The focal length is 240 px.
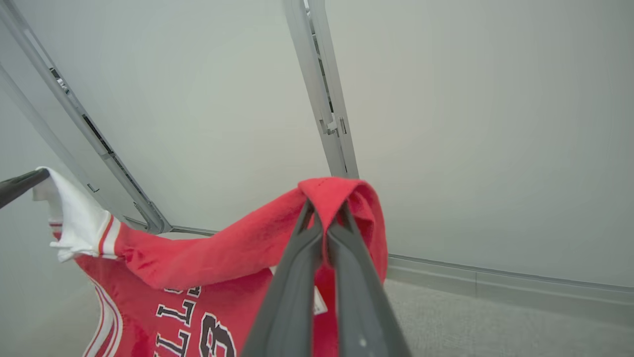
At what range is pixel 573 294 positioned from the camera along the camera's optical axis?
500 millimetres

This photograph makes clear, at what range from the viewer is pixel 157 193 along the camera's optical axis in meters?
1.115

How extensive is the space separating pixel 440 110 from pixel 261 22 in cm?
40.2

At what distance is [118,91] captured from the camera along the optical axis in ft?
2.693

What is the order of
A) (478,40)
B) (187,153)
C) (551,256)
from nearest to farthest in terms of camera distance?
(478,40), (551,256), (187,153)

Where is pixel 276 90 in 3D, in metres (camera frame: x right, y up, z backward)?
(-0.096, 0.206, -0.581)

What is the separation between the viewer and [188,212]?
109.1 cm

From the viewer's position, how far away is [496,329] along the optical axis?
264mm

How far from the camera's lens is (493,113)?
415 mm

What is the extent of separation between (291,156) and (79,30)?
79.8 cm

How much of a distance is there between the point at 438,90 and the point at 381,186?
0.251m

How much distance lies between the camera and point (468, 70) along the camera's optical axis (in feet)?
1.306

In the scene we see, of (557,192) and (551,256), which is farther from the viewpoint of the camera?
(551,256)

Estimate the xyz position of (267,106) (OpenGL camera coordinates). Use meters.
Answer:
(-0.125, 0.178, -0.616)

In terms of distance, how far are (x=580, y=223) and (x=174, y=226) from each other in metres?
1.478

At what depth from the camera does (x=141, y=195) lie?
1168 millimetres

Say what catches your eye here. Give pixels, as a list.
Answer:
- garment (198, 258)

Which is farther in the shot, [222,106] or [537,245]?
[222,106]
